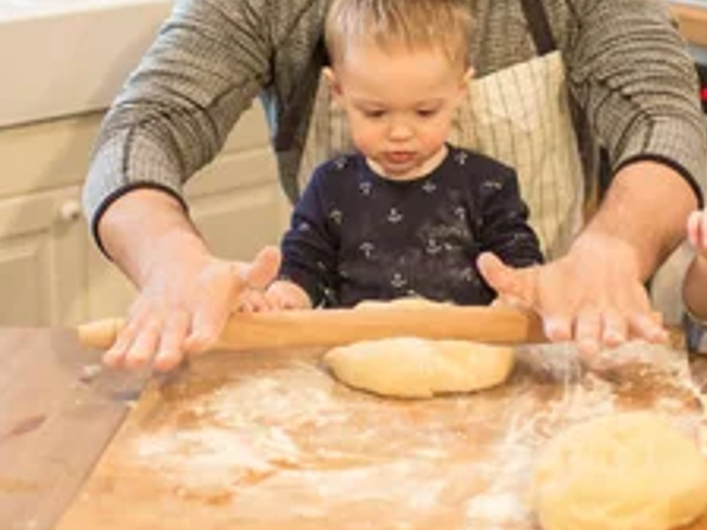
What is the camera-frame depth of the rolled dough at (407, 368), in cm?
138.3
